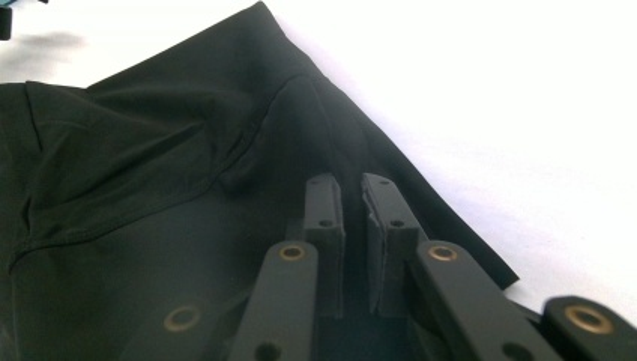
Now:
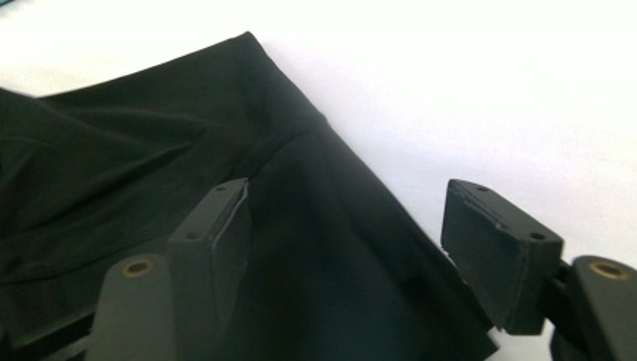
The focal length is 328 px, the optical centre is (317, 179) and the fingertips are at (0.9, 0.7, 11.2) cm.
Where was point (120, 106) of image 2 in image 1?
[142, 84]
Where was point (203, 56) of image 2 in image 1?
[218, 29]
